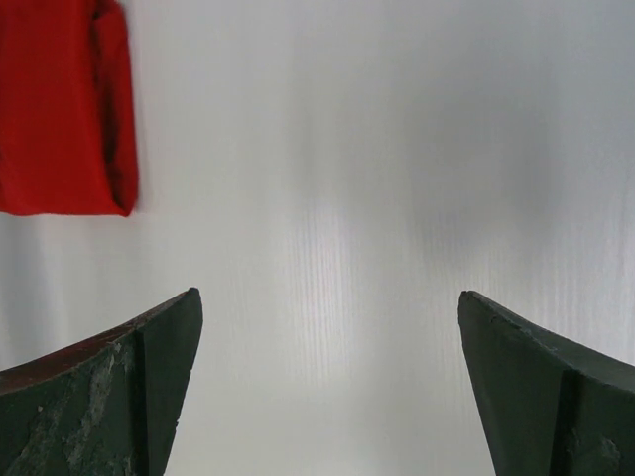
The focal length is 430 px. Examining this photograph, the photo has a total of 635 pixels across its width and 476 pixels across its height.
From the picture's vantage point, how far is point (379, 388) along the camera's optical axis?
0.937 feet

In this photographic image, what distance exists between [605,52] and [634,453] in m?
0.208

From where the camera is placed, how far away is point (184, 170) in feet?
1.156

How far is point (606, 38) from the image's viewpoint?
19.9cm

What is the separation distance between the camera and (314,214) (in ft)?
0.967

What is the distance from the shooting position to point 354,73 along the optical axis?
26.7 cm

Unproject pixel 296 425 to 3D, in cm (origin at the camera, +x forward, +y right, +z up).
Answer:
(32.7, -1.6, -14.3)

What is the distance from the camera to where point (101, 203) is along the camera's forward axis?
0.394 m

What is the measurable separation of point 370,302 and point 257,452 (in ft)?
0.565

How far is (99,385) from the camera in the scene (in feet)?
0.281

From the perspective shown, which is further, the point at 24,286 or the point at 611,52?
the point at 24,286

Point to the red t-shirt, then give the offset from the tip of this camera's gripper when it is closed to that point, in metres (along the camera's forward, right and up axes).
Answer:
(29,108), offset (0.258, -0.270, 0.141)

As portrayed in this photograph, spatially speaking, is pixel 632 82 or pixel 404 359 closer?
pixel 632 82

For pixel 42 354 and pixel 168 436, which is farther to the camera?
pixel 42 354

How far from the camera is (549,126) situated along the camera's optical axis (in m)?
0.216

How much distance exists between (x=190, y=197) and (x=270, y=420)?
0.189 meters

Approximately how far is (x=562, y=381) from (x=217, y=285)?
29.8cm

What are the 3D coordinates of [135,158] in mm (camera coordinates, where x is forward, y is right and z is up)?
(379, -157, 69)
